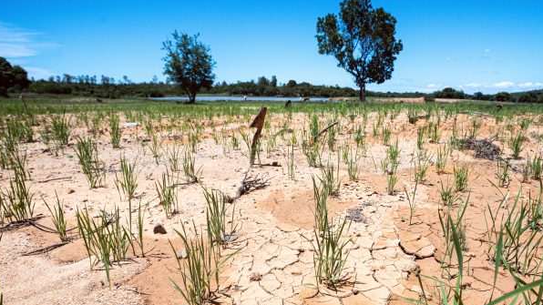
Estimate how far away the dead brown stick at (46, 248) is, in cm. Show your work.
Opposite edges: (22, 256), (70, 241)
Physical size ≈ 38.7 cm
Size in the image = sqrt((70 - 22)^2 + (256 - 241)^2) = 50 px
Focal length ≈ 280 px
Depth = focal length * physical size / size in the image = 280 * 38.7 / 50 = 216.7 cm
